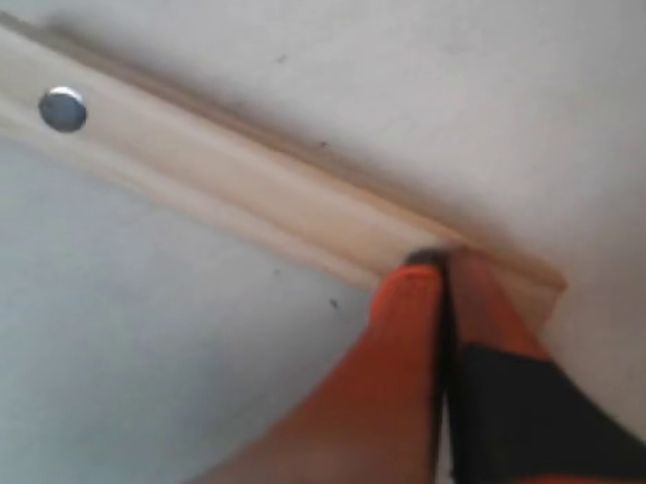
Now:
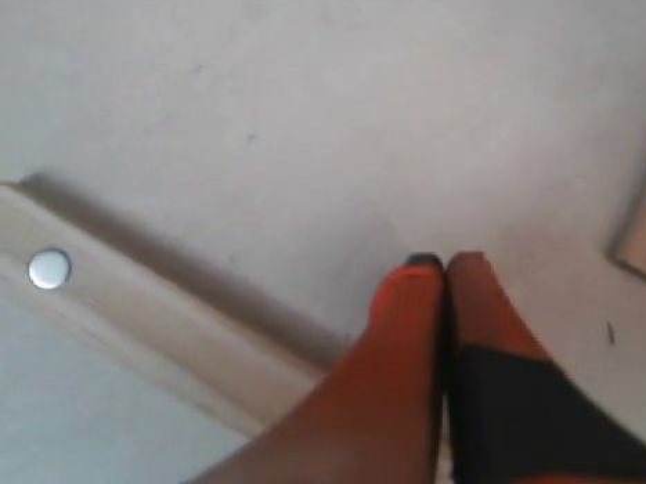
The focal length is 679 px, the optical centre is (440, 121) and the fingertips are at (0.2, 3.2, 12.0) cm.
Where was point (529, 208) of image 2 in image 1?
[594, 276]
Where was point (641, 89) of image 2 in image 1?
out of view
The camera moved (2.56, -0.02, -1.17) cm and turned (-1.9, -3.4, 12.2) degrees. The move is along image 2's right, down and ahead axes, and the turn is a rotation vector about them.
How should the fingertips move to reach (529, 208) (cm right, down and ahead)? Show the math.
In image 1: (594, 276)
Lens distortion: small
Without the rotation = (594, 276) rotated by (1.9, 3.4, -12.2) degrees = (663, 214)
Disparity in x = 663 - 529 = 134 px
Pixels from centre = 663 - 440 = 223 px
Depth = (focal length * move right - pixels from centre * move ahead) / disparity = (679 * 2.56 - 223 * (-1.17)) / 134 = (1738.24 - (-260.91)) / 134 = 1999.15 / 134 = 14.9 cm
Right of the camera = (x - centre x) * depth / focal length = (529 - 440) * 14.9 / 679 = 2.0 cm
Down from the camera = (y - centre y) * depth / focal length = (208 - 121) * 14.9 / 679 = 1.9 cm
Offset = (right, down, depth) - fingertips = (2.0, 1.9, 14.9) - (0.2, 3.2, 12.0) = (1.8, -1.3, 2.9) cm
Is that point where the fingertips would close? no
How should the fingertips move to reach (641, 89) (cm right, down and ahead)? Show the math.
In image 1: out of view, so can't triangulate
Estimated depth ≈ 15.5 cm
Right of the camera = (x - centre x) * depth / focal length = (641 - 440) * 15.5 / 679 = 4.6 cm
Down from the camera = (y - centre y) * depth / focal length = (89 - 121) * 15.5 / 679 = -0.7 cm
Offset = (right, down, depth) - fingertips = (4.6, -0.7, 15.5) - (0.2, 3.2, 12.0) = (4.4, -3.9, 3.5) cm
Is that point where the fingertips would close? no
